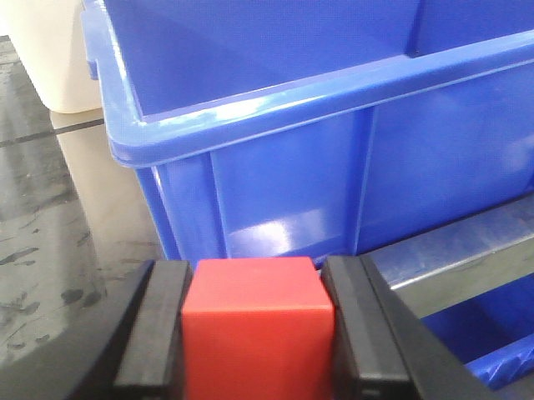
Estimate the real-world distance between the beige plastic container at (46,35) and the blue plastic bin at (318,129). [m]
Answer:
The straight-line distance between the beige plastic container at (46,35) and the blue plastic bin at (318,129) is 0.39 metres.
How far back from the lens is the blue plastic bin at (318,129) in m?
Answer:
The depth of the blue plastic bin at (318,129) is 0.24 metres.
